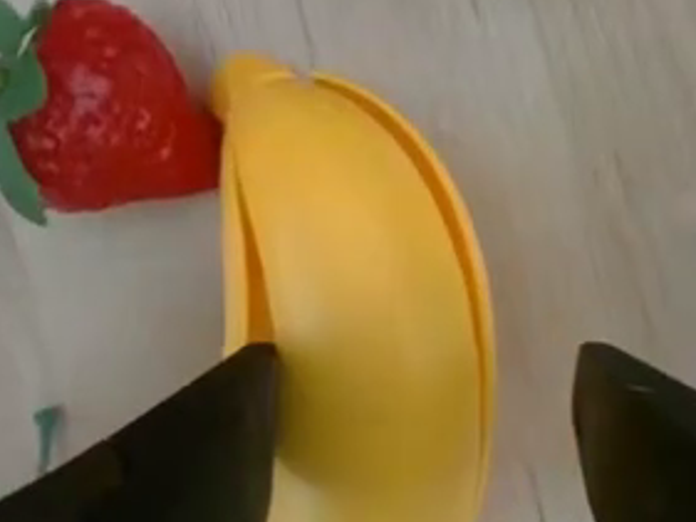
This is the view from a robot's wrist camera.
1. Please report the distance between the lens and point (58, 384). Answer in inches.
5.4 in, roughly.
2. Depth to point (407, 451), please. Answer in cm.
Close to 10.9 cm.
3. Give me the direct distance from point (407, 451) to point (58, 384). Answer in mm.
~65 mm
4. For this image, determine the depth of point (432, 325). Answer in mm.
Maybe 109 mm.
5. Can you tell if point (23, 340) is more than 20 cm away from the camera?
No.
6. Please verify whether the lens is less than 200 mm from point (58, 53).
Yes.
